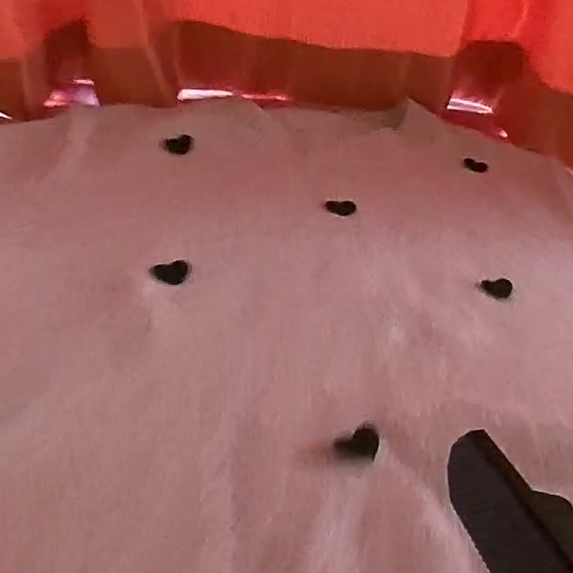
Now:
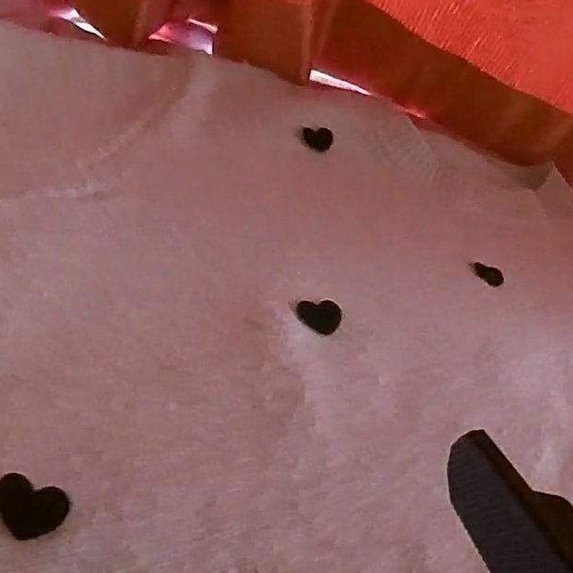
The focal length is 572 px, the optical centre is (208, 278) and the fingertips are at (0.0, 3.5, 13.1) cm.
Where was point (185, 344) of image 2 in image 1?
[78, 322]
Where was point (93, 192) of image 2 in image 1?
[2, 230]
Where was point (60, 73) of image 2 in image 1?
out of view
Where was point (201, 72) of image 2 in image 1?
[78, 122]
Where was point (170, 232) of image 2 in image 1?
[58, 245]
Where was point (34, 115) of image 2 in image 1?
out of view
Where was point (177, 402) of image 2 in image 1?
[76, 365]
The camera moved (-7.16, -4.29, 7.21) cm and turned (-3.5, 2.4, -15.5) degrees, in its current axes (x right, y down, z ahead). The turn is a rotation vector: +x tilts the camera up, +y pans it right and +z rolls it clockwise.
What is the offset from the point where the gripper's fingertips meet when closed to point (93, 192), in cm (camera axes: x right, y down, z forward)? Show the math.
Match in image 1: (2, 230)
Lens distortion: too large to triangulate
Estimated depth ≈ 23.7 cm
Right of the camera = (x − centre x) × depth / focal length = (93 − 208) × 23.7 / 572 = -4.8 cm
Down from the camera = (y − centre y) × depth / focal length = (192 − 278) × 23.7 / 572 = -3.6 cm
From the fingertips = (right, down, depth) − fingertips = (-4.8, -3.6, 23.7) − (0.0, 3.5, 13.1) = (-4.8, -7.1, 10.6) cm
Between the fingers? no
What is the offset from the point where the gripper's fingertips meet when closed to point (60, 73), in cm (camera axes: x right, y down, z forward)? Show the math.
Match in image 1: out of view, so can't triangulate
Estimated depth ≈ 28.6 cm
Right of the camera ≈ -8.0 cm
Down from the camera ≈ -11.0 cm
From the fingertips = (right, down, depth) − fingertips = (-8.0, -11.0, 28.6) − (0.0, 3.5, 13.1) = (-8.0, -14.5, 15.5) cm
Between the fingers? no
